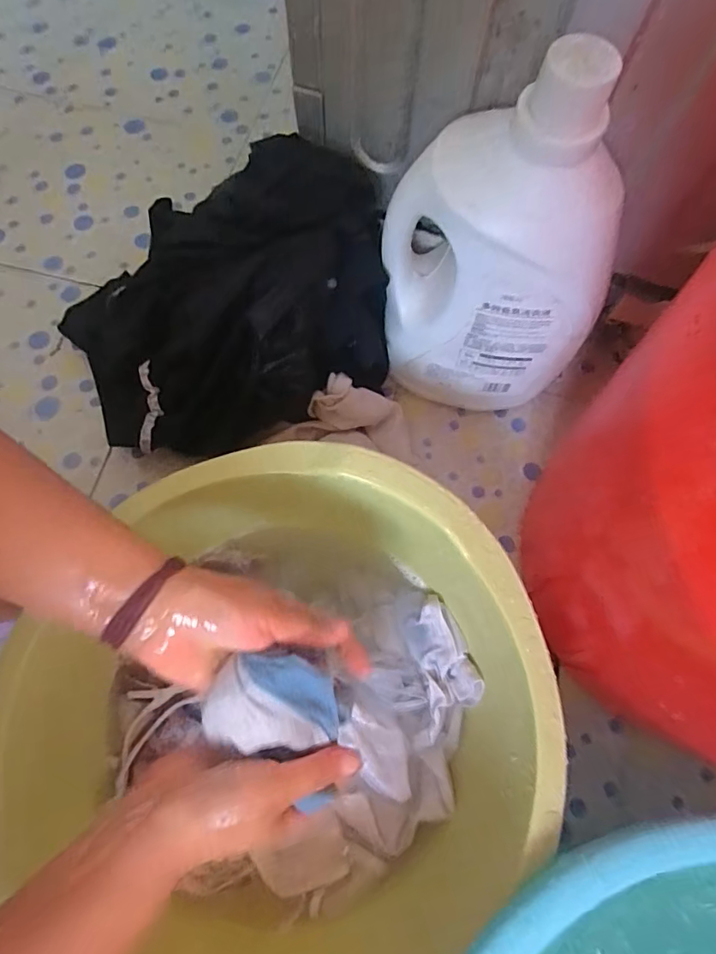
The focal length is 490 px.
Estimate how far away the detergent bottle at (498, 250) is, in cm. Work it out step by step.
Edge pixels: (562, 35), (505, 410)
Physical span: about 34.3 cm
Span in the image = sqrt((562 - 505)^2 + (410 - 35)^2) = 379 px
Distance from the camera = focal length * physical span / span in the image = 490 * 34.3 / 379 = 44.3 cm
